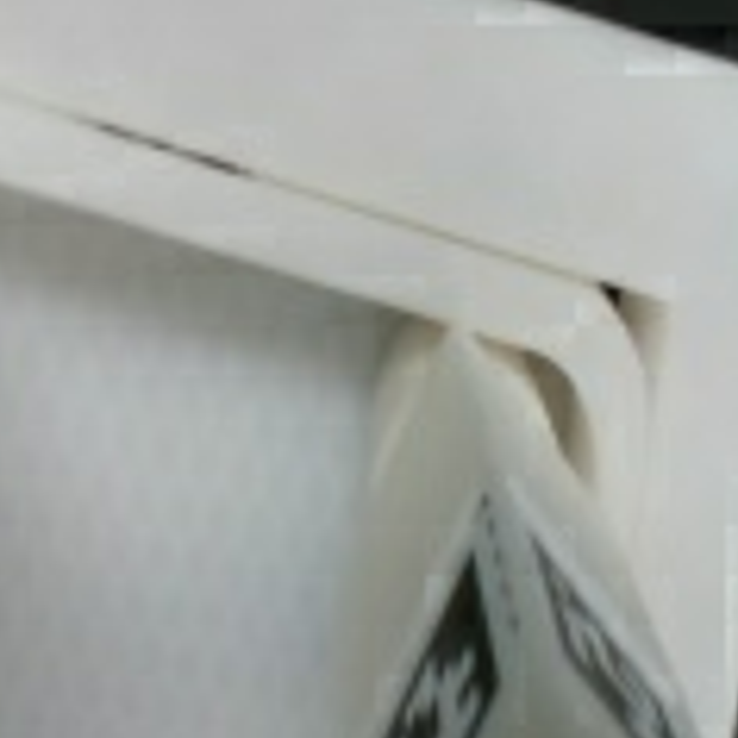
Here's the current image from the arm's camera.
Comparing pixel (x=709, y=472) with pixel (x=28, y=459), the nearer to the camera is pixel (x=709, y=472).
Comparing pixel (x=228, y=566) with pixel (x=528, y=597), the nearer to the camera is pixel (x=528, y=597).
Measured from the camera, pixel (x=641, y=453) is 15.0 cm away.
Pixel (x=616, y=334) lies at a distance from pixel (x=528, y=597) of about 7.2 cm.
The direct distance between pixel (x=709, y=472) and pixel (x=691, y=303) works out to 1.5 cm.
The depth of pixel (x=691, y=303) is 14.7 cm.
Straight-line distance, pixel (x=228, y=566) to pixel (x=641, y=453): 7.5 cm.
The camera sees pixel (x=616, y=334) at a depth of 14.8 cm.
